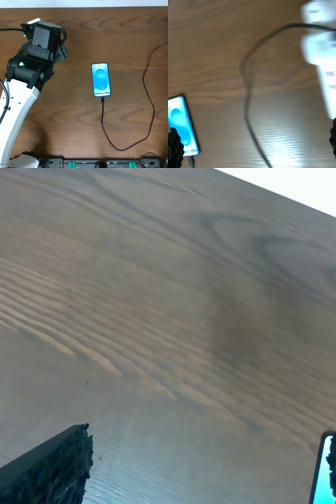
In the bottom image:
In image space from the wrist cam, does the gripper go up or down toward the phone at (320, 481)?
Down
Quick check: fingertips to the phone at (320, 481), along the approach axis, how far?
17.1 cm
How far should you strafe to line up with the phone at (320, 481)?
Right 12.6 cm
